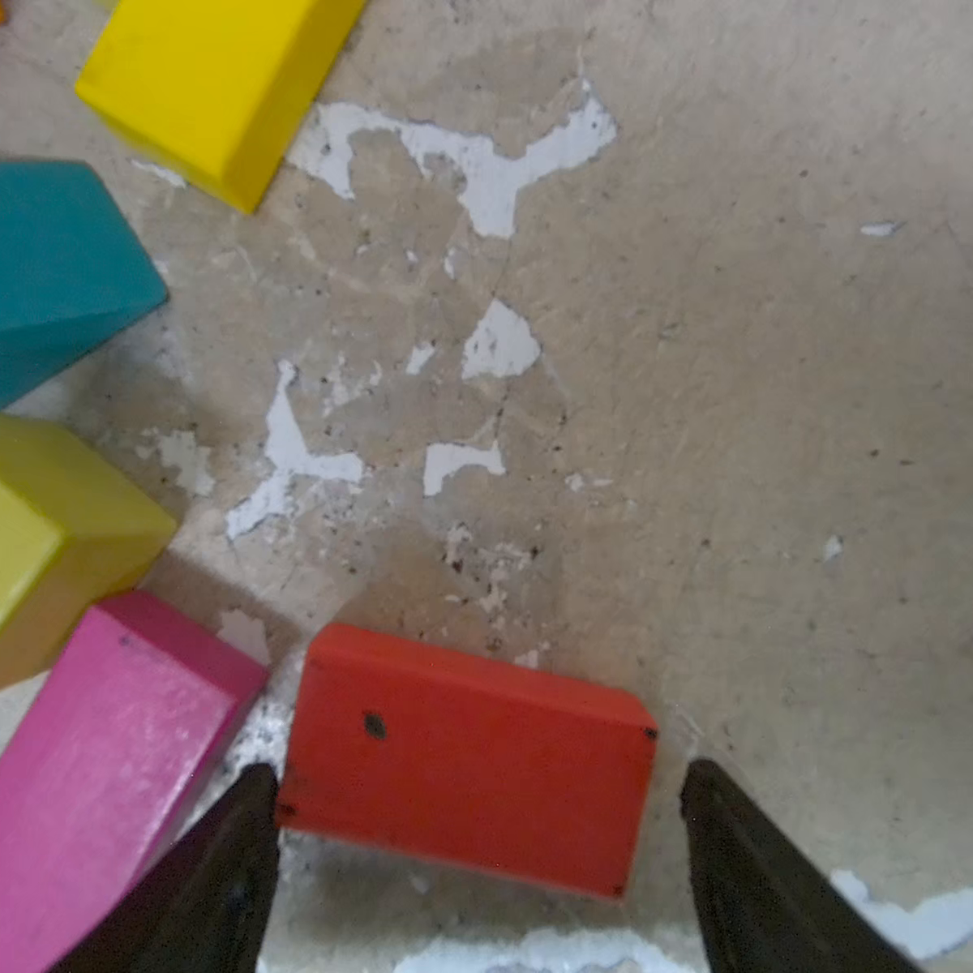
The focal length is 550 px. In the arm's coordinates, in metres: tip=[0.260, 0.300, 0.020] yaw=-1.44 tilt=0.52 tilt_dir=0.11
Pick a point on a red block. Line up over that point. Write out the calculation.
Red block: pixel (456, 758)
Going straight down, the gripper lands at: (472, 796)
Offset right in the image ≈ -0.002 m
Offset up in the image ≈ 0.009 m
Image right, in the arm's axes = (cos(yaw), sin(yaw)) = (cos(-1.44), sin(-1.44)) = (0.130, -0.991)
Image up, in the arm's axes = (-sin(yaw), cos(yaw)) = (0.991, 0.130)
Move = offset right × image right + offset up × image up = -0.002 × (0.130, -0.991) + 0.009 × (0.991, 0.130) = (0.009, 0.003) m
New position = tip + move = (0.260, 0.300) + (0.009, 0.003) = (0.269, 0.303) m
Distance to move = √(0.009² + 0.003²) = 0.009 m
Already lined up (within 0.02 m)? 0.009 < 0.02, so yes
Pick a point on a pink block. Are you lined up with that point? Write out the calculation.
Pink block: pixel (148, 694)
Going straight down, the gripper lands at: (472, 796)
Offset right in the image ≈ -0.053 m
Offset up in the image ≈ 0.018 m
Image right, in the arm's axes = (cos(yaw), sin(yaw)) = (cos(-1.44), sin(-1.44)) = (0.130, -0.991)
Image up, in the arm's axes = (-sin(yaw), cos(yaw)) = (0.991, 0.130)
Move = offset right × image right + offset up × image up = -0.053 × (0.130, -0.991) + 0.018 × (0.991, 0.130) = (0.011, 0.055) m
New position = tip + move = (0.260, 0.300) + (0.011, 0.055) = (0.271, 0.355) m
Distance to move = √(0.011² + 0.055²) = 0.056 m
Lined up (within 0.02 m)? 0.056 ≥ 0.02, so no
